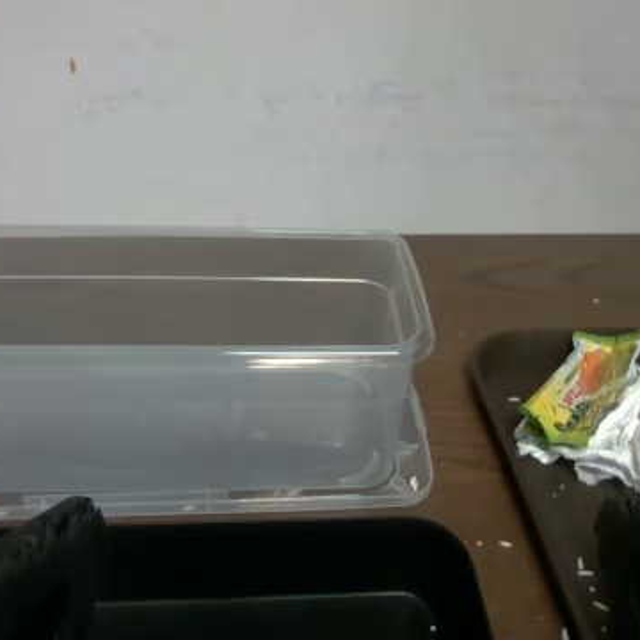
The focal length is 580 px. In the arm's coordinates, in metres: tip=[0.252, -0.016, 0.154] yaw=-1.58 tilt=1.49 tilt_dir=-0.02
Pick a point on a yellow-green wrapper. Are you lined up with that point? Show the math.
Yellow-green wrapper: at (580, 381)
Where the gripper would land, going straight down: below the image
Offset right in the image ~ 0.153 m
Offset up in the image ~ 0.225 m
Image right, in the arm's axes = (cos(yaw), sin(yaw)) = (cos(-1.58), sin(-1.58)) = (-0.009, -1.000)
Image up, in the arm's axes = (-sin(yaw), cos(yaw)) = (1.000, -0.009)
Move = offset right * image right + offset up * image up = 0.153 * (-0.009, -1.000) + 0.225 * (1.000, -0.009) = (0.224, -0.155) m
Goal = tip + move = (0.252, -0.016) + (0.224, -0.155) = (0.476, -0.171) m
Distance to move = sqrt(0.224**2 + (-0.155)**2) = 0.272 m
Lined up (within 0.02 m)? 0.272 >= 0.02, so no
